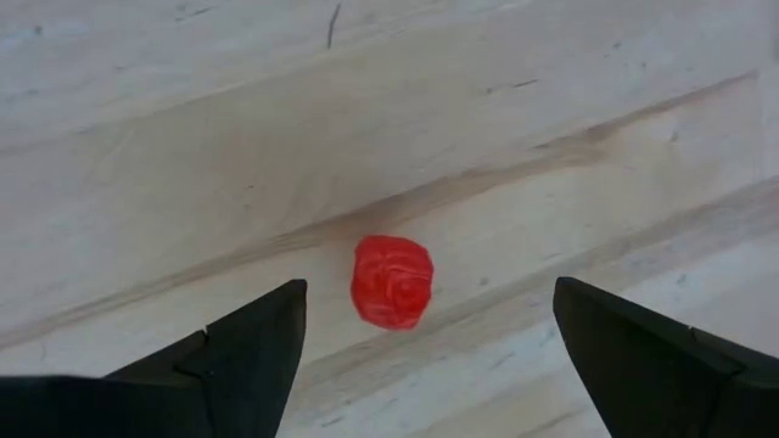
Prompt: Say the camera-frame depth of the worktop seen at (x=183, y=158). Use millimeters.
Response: The worktop seen at (x=183, y=158) sits about 117 mm away.

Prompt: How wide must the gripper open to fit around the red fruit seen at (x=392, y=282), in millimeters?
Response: It measures about 24 mm.

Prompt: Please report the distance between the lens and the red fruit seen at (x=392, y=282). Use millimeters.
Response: 114 mm, roughly.

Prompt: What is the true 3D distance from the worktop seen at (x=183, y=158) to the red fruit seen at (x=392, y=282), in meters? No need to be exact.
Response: My estimate is 0.07 m.

